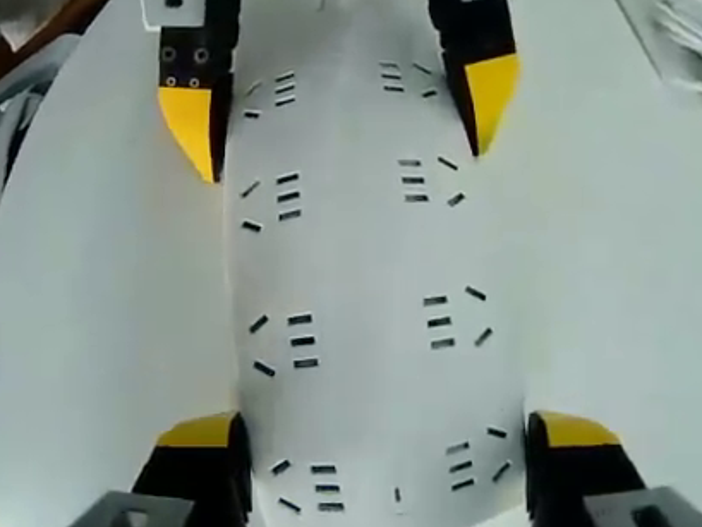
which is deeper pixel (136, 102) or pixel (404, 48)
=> That's pixel (136, 102).
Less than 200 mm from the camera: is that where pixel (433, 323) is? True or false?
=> true
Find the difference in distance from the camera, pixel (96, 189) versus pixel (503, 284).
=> 38 mm, approximately.
